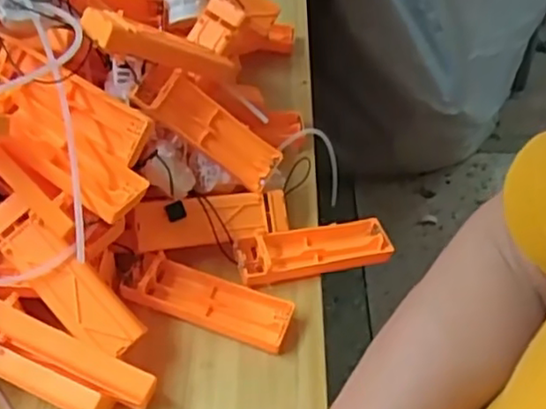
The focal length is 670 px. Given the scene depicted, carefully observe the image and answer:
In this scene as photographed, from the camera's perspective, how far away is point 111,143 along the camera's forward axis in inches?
15.57

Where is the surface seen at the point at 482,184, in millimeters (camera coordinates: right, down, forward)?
(497, -47, 1606)

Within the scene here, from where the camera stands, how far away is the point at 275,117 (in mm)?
555

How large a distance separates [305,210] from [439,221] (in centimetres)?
101.0

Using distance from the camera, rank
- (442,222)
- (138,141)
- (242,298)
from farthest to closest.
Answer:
(442,222), (242,298), (138,141)

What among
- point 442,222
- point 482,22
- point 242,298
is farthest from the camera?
point 442,222

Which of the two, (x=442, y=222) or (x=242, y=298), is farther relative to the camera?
(x=442, y=222)

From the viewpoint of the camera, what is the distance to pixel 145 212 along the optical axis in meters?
0.430

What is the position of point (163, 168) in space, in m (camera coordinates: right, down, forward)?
(-0.071, -0.023, 0.439)

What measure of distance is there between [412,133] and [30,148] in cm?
109.2

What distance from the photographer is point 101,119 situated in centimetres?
39.3

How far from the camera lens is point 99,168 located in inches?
15.13

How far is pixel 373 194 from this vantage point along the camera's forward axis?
59.41 inches

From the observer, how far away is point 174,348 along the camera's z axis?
0.419m

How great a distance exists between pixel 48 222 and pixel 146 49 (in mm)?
122

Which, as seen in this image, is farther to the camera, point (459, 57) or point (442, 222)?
point (442, 222)

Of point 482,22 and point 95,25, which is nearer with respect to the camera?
point 95,25

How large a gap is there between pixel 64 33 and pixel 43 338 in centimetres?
18.1

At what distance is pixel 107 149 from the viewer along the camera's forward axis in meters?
0.390

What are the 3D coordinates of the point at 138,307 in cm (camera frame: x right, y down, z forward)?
(-8.8, 6.7, 43.6)

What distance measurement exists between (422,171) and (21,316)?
4.180 feet

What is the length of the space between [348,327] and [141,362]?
3.033ft

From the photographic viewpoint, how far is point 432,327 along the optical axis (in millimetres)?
345
